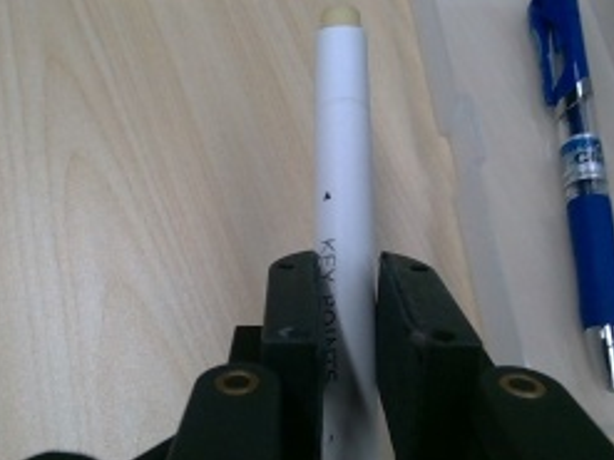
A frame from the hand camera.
Query: what depth is the point at (55, 31) at
1) 11.3 cm 2) 18.2 cm 3) 7.0 cm
Result: 2
Query: Given the point at (172, 21) and the point at (580, 220), return the one farther from the camera.
1) the point at (172, 21) 2) the point at (580, 220)
Result: 1
Query: Distance between the point at (172, 21) and the point at (202, 391) please
1) 31.4 cm 2) 15.7 cm
Result: 2
Query: Along the viewing direction, how far away is the point at (389, 113)?
1) 8.5 cm 2) 17.8 cm
Result: 2
Query: Give me the depth of the point at (202, 391).
1) 6.5 cm 2) 3.5 cm
Result: 1
Query: depth of the point at (135, 304)
1) 31.3 cm 2) 6.8 cm 3) 14.6 cm
Result: 3
Query: Say whether the point at (222, 269) is located less than 20 cm from the camera that shot this.
1) Yes 2) No
Result: 1
